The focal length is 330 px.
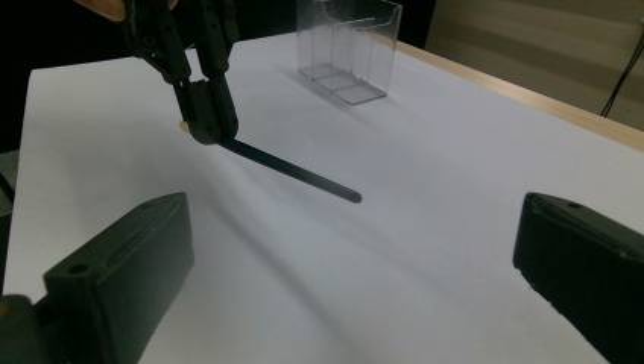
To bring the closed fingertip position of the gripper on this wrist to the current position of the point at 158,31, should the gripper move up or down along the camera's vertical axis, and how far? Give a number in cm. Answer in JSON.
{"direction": "up", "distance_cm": 8.9}

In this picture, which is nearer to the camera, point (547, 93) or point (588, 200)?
point (588, 200)

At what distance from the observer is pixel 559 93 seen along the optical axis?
1215 mm

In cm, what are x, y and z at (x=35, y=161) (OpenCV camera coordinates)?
(-25.2, -1.8, 28.8)

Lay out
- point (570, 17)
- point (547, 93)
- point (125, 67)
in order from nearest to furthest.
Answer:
point (125, 67), point (570, 17), point (547, 93)

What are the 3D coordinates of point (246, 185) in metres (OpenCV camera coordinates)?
(-0.060, 0.003, 0.266)

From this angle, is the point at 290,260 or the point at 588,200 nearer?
the point at 290,260

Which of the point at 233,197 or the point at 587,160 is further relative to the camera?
the point at 587,160

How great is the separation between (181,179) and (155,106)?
14.7 cm

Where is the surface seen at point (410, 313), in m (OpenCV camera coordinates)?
(0.050, 0.073, 0.183)

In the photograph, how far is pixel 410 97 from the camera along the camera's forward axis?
39.5 centimetres

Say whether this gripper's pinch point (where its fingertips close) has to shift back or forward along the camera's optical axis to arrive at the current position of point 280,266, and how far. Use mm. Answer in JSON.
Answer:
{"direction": "forward", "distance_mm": 94}

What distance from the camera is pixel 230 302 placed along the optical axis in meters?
0.19

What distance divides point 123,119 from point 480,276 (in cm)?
36.1

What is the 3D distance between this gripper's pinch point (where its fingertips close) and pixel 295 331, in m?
0.10

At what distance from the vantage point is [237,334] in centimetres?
17.2

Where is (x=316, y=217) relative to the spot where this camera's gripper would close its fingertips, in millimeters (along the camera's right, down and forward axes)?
(-12, 19, 127)

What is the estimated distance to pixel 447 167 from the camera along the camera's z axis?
0.29 metres

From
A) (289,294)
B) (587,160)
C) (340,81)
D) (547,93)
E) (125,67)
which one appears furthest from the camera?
(547,93)

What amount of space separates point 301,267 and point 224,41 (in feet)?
0.50

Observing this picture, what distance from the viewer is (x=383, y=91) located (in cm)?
39.0

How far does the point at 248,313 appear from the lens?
18.2 centimetres

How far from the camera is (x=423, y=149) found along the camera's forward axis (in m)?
0.31

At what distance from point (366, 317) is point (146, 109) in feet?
1.06

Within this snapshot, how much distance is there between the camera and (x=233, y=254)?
0.700 ft

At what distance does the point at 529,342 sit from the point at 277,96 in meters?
0.33

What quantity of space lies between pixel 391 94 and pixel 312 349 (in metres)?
0.32
